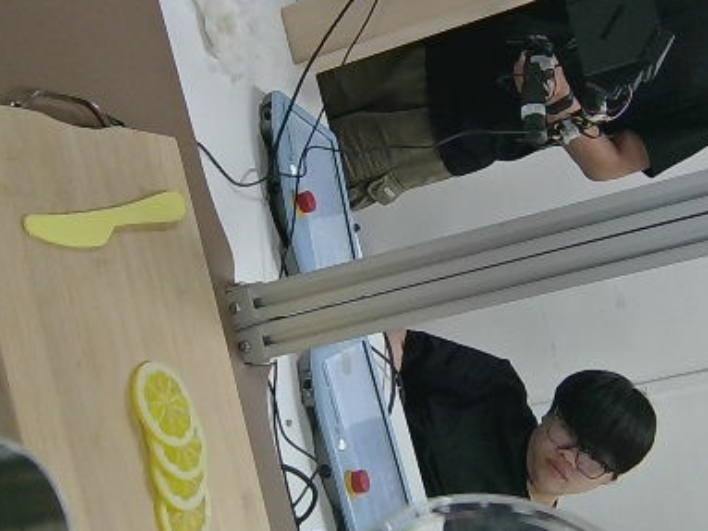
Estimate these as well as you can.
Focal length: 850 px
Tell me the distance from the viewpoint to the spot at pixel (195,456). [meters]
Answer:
0.577
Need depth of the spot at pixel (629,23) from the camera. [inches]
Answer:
46.9
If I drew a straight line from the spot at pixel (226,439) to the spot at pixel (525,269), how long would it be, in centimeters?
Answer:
25.7
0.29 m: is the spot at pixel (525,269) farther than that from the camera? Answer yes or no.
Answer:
yes
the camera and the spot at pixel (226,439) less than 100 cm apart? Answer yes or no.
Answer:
yes
